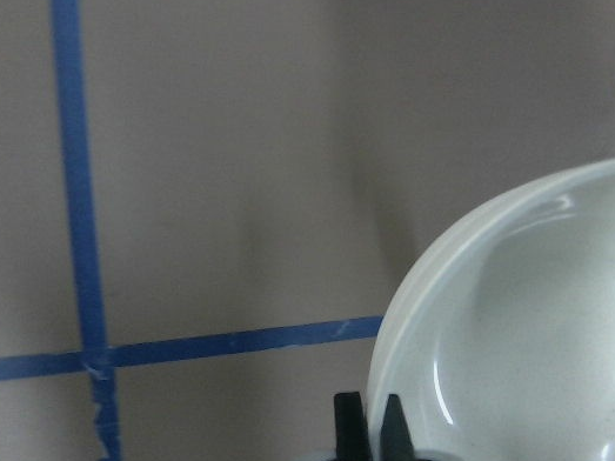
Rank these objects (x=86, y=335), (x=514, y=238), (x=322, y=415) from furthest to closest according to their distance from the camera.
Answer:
1. (x=322, y=415)
2. (x=86, y=335)
3. (x=514, y=238)

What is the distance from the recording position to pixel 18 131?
8.88 inches

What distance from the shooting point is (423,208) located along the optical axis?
0.261 metres

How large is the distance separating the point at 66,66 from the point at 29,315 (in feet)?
0.352

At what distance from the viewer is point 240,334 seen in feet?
0.861

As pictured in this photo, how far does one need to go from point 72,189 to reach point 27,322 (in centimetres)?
6.2

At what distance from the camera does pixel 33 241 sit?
23.6cm

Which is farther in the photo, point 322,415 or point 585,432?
point 322,415

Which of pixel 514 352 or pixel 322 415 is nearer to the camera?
pixel 514 352

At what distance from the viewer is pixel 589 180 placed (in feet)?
0.534

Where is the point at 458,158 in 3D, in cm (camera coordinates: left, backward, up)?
(-7.1, -25.7, 3.4)

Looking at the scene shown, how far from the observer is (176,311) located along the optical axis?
0.833 ft

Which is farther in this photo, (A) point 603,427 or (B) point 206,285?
(B) point 206,285

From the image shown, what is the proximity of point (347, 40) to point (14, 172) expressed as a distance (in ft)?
0.488

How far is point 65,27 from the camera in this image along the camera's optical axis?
22.0 centimetres

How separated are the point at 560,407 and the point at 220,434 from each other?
0.517 ft

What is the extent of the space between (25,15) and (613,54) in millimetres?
259

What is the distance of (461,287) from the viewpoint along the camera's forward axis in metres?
0.184

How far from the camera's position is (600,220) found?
18.0 cm

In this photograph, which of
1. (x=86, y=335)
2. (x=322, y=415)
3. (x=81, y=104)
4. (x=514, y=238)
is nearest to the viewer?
(x=514, y=238)

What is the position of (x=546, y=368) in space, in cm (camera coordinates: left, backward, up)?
(-8.6, -19.5, -5.0)

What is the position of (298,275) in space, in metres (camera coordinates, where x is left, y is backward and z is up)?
(0.004, -0.259, -0.021)

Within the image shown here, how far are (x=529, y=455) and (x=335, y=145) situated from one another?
146 millimetres
